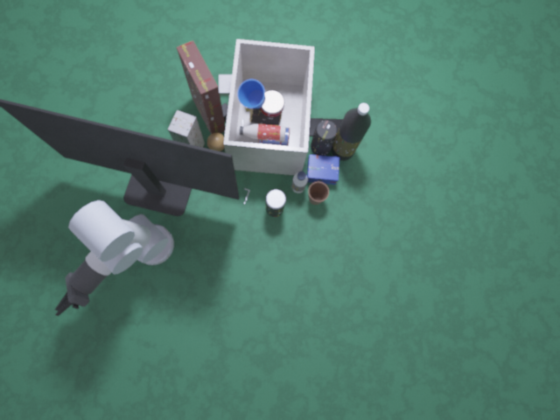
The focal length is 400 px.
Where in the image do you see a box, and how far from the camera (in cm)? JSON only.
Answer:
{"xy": [202, 87], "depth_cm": 118.3}

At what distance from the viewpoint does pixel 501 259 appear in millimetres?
1399

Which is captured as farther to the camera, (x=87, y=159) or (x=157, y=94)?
(x=157, y=94)

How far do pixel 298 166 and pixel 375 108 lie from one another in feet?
1.394

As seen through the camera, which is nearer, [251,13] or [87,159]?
[87,159]

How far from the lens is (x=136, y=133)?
3.094 ft

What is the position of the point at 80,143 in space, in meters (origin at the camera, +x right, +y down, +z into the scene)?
(-0.563, -0.186, 1.115)

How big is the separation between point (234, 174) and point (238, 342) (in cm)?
57.4

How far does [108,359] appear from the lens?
1254 mm

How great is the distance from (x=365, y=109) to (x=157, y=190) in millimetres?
710

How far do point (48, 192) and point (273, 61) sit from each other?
91.2cm

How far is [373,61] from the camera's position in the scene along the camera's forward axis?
1.579 m

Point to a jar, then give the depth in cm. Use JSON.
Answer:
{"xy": [323, 137], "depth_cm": 132.5}

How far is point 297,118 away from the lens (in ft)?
4.908

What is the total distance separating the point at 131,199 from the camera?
4.520 feet

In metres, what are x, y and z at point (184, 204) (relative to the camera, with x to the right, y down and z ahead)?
(-0.335, -0.020, 1.383)

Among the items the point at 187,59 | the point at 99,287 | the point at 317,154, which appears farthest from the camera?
the point at 317,154

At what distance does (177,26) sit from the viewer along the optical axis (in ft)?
5.169

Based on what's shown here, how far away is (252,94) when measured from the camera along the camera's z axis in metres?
1.344

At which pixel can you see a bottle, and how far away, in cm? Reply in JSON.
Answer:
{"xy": [299, 182], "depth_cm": 133.1}
